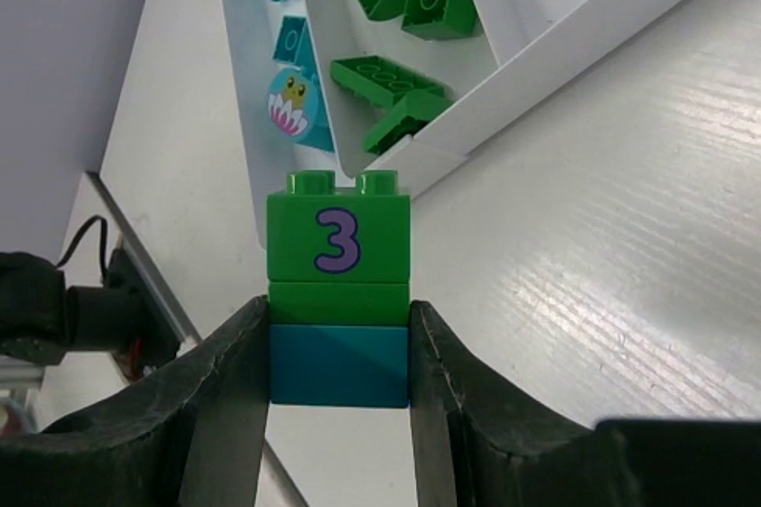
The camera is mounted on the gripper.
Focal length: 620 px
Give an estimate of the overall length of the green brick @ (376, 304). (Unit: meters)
0.031m
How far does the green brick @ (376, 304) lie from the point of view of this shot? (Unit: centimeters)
13.5cm
